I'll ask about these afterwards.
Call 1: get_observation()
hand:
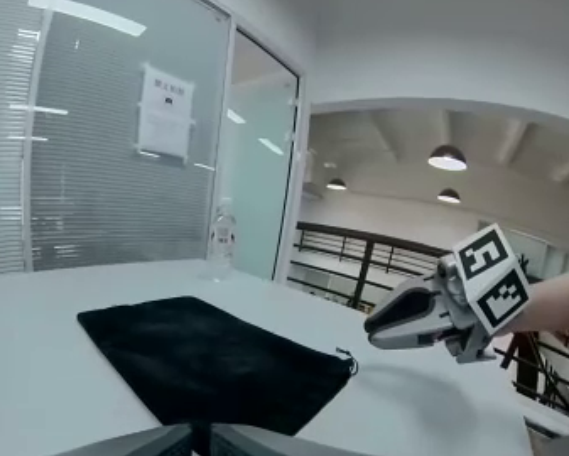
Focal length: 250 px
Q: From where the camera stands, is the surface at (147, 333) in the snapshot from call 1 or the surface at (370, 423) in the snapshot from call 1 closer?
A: The surface at (370, 423) in the snapshot from call 1
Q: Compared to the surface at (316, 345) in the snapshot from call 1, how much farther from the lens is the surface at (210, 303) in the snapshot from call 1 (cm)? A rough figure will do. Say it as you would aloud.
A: Nine centimetres
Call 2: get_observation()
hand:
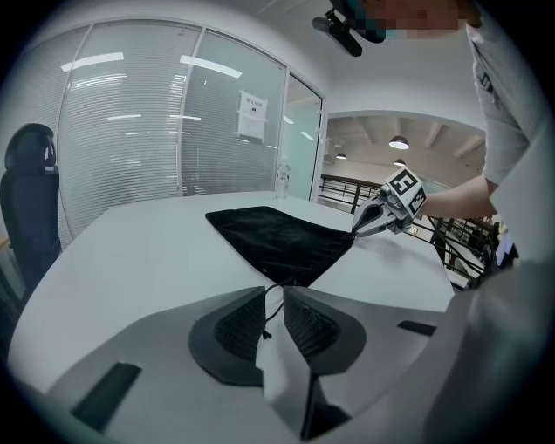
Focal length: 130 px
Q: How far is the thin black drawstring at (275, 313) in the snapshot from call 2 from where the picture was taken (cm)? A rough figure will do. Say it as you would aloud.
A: Thirteen centimetres
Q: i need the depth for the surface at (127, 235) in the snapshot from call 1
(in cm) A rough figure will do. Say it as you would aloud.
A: One hundred eighteen centimetres
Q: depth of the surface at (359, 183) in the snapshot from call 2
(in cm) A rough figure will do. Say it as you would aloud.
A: One hundred ninety centimetres
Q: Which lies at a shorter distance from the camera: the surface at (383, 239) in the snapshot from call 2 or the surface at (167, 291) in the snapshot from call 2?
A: The surface at (167, 291) in the snapshot from call 2
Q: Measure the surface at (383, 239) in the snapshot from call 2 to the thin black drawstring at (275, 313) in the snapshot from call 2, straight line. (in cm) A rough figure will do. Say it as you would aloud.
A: Forty centimetres
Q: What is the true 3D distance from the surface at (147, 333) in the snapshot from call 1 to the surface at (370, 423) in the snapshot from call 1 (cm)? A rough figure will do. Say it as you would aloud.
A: Thirty centimetres
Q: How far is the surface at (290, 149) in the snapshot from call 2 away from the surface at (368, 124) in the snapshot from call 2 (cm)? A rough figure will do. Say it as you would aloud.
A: Four hundred seven centimetres
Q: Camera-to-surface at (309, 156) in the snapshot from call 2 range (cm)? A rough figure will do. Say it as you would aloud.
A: Two hundred eight centimetres
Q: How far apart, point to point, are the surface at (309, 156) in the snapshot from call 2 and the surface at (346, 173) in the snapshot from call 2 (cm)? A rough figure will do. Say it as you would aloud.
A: Three hundred fifty-three centimetres
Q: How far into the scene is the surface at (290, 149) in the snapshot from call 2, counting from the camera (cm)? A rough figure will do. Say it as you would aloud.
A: One hundred eighty centimetres
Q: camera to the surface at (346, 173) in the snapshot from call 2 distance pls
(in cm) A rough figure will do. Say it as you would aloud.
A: Four hundred seventy-one centimetres
